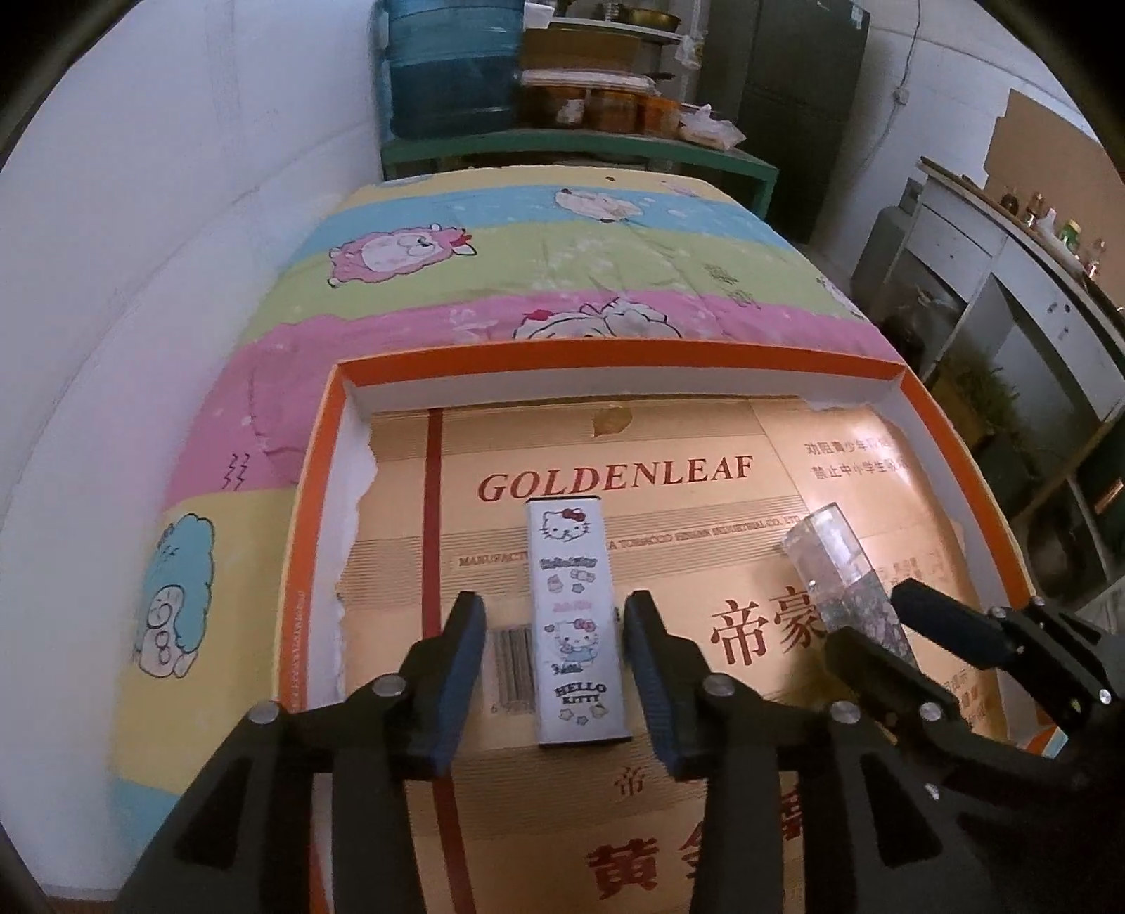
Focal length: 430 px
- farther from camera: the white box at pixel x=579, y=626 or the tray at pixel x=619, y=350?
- The tray is further away.
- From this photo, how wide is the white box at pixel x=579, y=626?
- It's about 2.3 centimetres across.
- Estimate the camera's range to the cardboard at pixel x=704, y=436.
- It's about 17.7 centimetres away.
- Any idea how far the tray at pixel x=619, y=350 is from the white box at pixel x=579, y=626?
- I get 10.9 centimetres.
